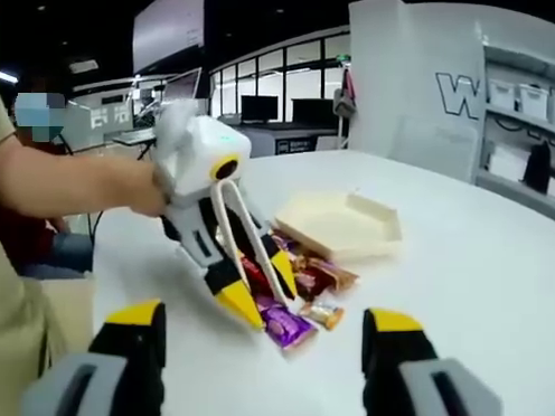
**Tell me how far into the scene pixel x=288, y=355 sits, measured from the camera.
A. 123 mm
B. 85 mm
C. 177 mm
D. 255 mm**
C

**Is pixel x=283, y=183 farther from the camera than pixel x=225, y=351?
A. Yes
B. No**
A

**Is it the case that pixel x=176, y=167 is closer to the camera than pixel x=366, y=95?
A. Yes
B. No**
A

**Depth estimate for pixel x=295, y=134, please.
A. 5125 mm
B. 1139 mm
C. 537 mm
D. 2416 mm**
D

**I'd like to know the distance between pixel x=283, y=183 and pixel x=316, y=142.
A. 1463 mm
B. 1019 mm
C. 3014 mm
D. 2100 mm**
D

